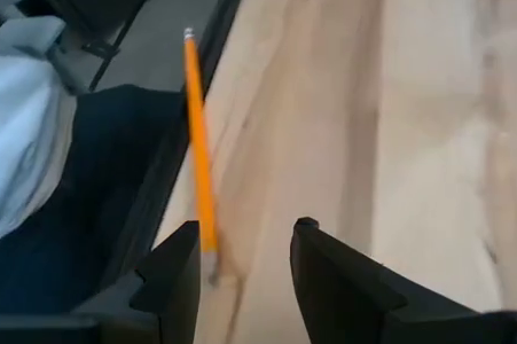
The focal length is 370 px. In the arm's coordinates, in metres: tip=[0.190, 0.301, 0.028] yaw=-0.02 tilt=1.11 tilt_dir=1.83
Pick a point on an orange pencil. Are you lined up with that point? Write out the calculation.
Orange pencil: at (209, 209)
Spot straight below the gripper: (303, 289)
Offset right in the image ≈ -0.039 m
Offset up in the image ≈ 0.044 m
Image right, in the arm's axes = (cos(yaw), sin(yaw)) = (cos(-0.02), sin(-0.02)) = (1.000, -0.020)
Image up, in the arm's axes = (-sin(yaw), cos(yaw)) = (0.020, 1.000)
Move = offset right × image right + offset up × image up = -0.039 × (1.000, -0.020) + 0.044 × (0.020, 1.000) = (-0.038, 0.045) m
New position = tip + move = (0.190, 0.301) + (-0.038, 0.045) = (0.152, 0.346) m
Length of the move = √((-0.038)² + 0.045²) = 0.059 m
Lined up (within 0.02 m)? 0.059 ≥ 0.02, so no
